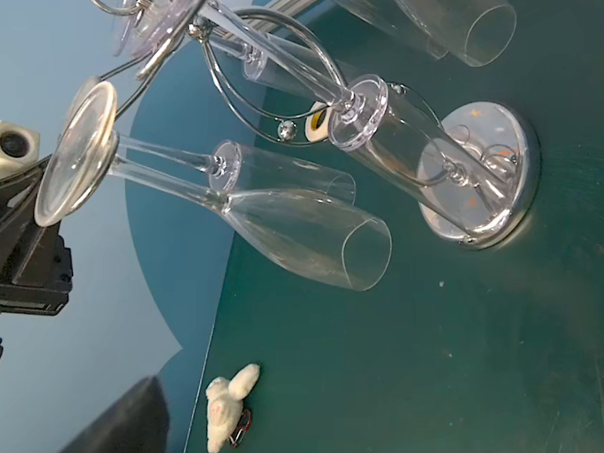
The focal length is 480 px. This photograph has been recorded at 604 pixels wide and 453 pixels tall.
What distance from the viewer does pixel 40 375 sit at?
2.716 ft

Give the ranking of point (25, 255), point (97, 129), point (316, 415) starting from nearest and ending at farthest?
point (97, 129) → point (25, 255) → point (316, 415)

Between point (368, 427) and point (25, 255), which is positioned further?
point (368, 427)

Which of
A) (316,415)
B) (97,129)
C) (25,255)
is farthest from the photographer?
(316,415)

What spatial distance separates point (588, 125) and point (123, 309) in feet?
2.485

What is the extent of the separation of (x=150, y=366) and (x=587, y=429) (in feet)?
2.351

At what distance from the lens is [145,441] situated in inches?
4.10

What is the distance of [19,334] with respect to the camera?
0.814 m

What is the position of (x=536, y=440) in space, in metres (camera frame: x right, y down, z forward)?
(0.186, 0.154, 0.382)

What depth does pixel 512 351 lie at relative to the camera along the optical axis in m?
0.411

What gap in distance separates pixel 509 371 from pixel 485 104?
23.4cm

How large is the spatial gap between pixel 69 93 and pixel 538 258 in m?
0.767

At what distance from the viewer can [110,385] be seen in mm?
878

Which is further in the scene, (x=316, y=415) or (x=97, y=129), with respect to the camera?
(x=316, y=415)

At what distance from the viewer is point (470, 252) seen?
1.529 ft

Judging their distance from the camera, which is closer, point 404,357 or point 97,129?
point 97,129

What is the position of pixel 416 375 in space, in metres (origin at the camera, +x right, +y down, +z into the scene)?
(0.118, 0.134, 0.496)

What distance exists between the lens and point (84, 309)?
857mm

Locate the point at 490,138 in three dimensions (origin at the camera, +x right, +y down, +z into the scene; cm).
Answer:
(18.9, -8.2, 44.4)

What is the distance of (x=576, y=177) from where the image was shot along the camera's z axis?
1.256 ft

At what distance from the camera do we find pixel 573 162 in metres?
0.387

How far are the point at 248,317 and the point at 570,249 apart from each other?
52.7 centimetres
